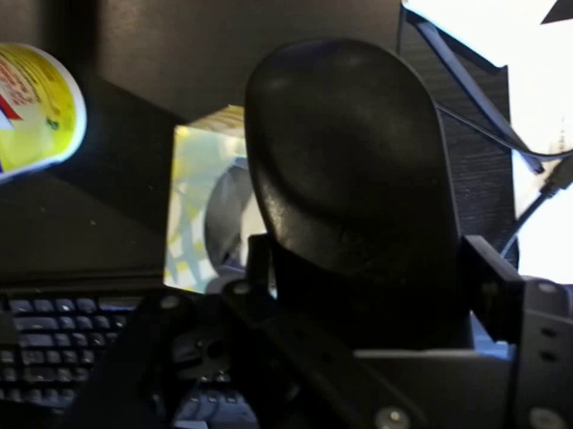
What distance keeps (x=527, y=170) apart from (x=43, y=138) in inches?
16.06

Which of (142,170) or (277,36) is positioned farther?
(142,170)

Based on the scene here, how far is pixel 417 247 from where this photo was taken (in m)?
0.149

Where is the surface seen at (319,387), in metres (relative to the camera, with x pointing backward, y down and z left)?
(-0.079, 0.031, -0.006)

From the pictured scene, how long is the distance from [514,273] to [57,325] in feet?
1.493

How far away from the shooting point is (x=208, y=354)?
115 millimetres

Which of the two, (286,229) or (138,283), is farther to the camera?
(138,283)

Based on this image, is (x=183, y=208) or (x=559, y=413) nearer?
(x=559, y=413)

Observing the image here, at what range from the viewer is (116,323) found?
443 mm

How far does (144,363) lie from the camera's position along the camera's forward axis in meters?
0.091

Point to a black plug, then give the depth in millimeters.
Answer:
[566,173], 368 millimeters

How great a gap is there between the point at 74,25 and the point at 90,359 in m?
0.327

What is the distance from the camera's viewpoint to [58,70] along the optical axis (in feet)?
1.255

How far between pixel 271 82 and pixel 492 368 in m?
0.112

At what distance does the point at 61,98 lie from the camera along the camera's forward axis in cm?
37.8

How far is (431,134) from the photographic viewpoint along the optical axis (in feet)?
0.500

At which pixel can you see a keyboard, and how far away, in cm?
(39, 339), 46.4 cm

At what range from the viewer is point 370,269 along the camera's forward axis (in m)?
0.147

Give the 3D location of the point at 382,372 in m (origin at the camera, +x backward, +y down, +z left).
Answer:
(-0.091, 0.033, -0.020)

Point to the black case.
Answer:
(343, 131)
